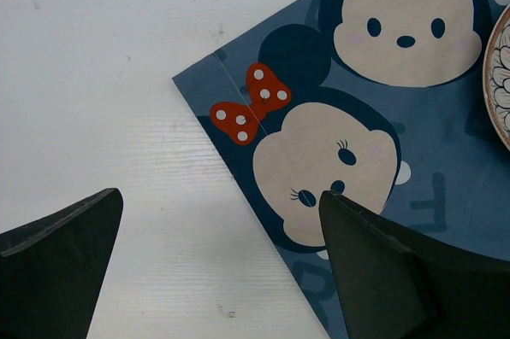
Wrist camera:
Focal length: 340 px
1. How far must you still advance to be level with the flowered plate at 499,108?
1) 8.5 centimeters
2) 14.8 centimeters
2) 14.8 centimeters
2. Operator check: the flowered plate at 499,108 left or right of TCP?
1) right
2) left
1) right
